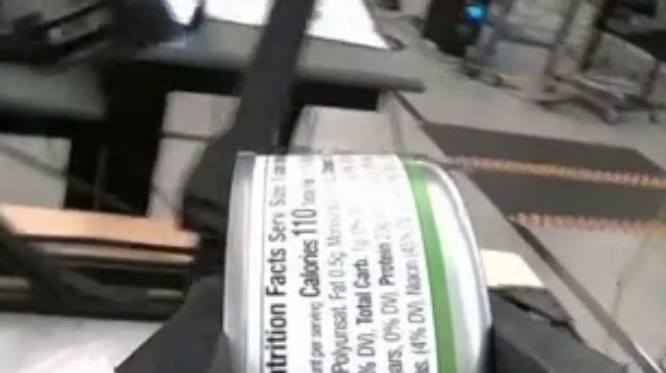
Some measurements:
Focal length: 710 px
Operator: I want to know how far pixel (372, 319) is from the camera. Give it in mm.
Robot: About 91 millimeters
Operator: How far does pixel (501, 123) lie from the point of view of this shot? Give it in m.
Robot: About 3.767 meters
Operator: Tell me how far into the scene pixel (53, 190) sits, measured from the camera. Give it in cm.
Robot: About 79.8 centimeters
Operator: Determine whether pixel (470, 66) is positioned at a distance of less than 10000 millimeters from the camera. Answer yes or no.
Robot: Yes
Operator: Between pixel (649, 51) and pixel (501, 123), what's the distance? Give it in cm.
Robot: About 167.4 centimeters
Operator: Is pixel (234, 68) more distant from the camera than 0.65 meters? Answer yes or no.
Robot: Yes
